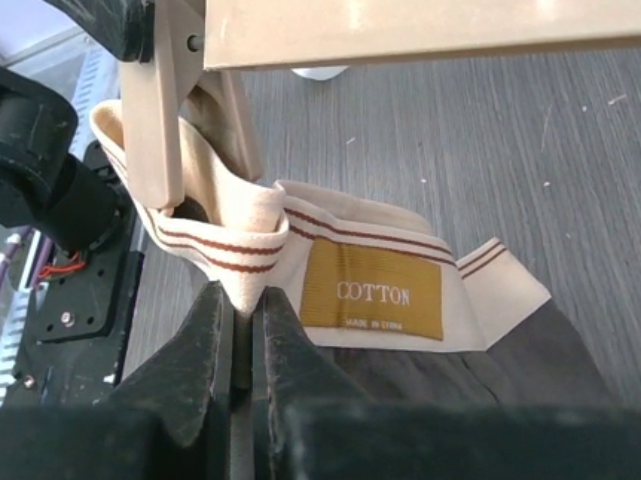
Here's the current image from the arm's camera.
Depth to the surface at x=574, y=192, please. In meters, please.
0.372 meters
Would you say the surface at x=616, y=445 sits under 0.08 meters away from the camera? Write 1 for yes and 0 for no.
1
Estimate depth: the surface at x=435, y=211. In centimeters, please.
40.1 centimeters
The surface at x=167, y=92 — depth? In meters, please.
0.124 meters
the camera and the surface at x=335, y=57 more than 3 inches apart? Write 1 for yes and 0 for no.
1
